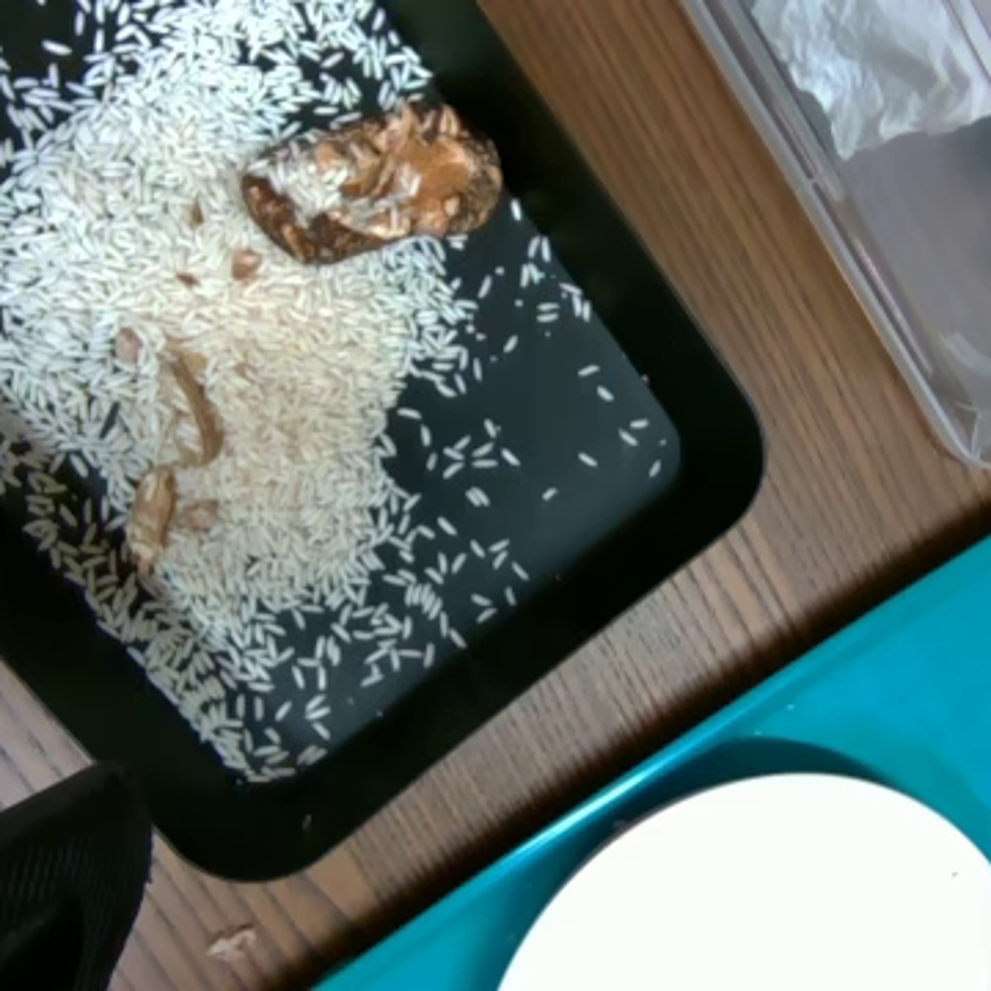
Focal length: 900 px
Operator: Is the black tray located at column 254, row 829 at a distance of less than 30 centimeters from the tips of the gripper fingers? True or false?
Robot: True
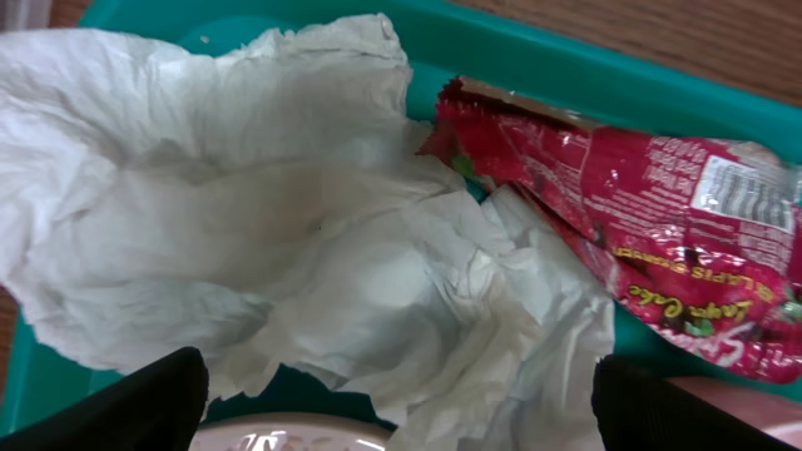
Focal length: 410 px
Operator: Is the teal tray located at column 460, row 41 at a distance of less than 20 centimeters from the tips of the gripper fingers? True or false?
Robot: True
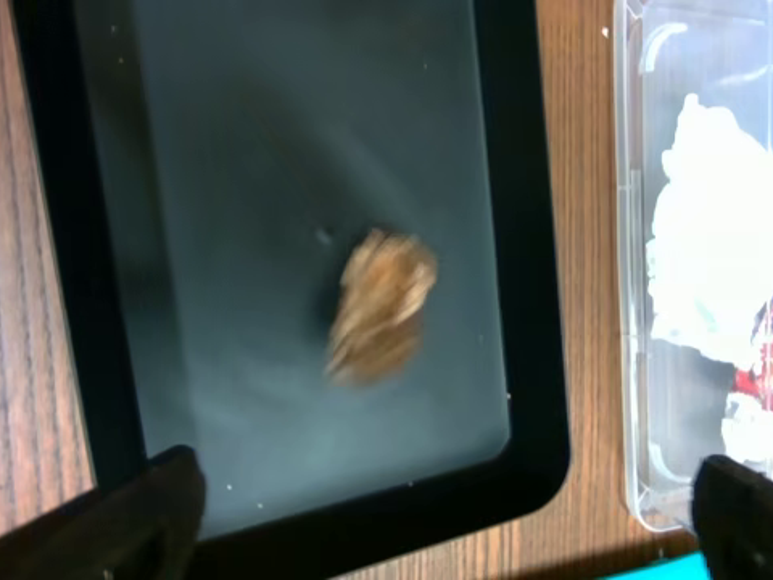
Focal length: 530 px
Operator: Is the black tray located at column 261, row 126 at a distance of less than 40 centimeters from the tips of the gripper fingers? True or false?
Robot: True
